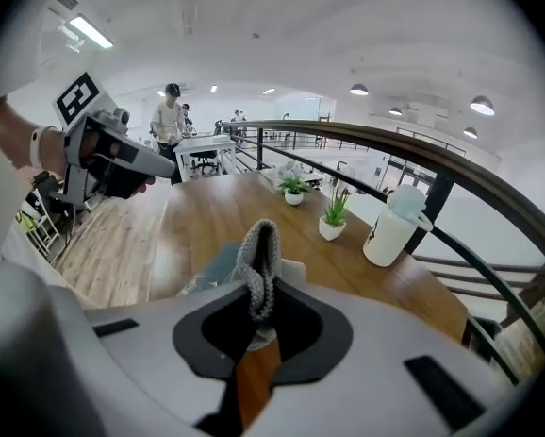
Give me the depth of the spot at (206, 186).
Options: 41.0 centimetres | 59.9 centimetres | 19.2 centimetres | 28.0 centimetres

59.9 centimetres

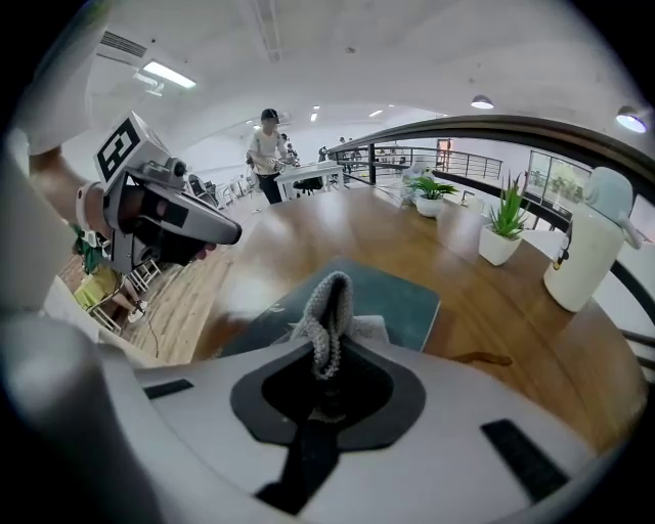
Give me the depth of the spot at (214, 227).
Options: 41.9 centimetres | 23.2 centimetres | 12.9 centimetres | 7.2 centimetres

12.9 centimetres

